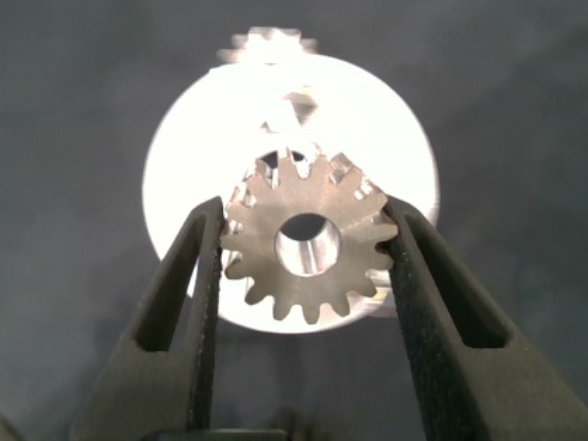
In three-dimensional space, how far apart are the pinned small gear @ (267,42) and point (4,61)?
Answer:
14.7 cm.
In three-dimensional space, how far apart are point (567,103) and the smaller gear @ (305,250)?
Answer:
15.7 cm.
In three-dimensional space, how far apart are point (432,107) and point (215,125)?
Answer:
10.0 cm.
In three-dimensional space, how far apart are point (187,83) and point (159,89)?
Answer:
1.5 cm.
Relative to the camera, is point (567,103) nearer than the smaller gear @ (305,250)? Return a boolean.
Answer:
False
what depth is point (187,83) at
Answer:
22.0 cm.
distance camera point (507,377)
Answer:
7.3 cm.
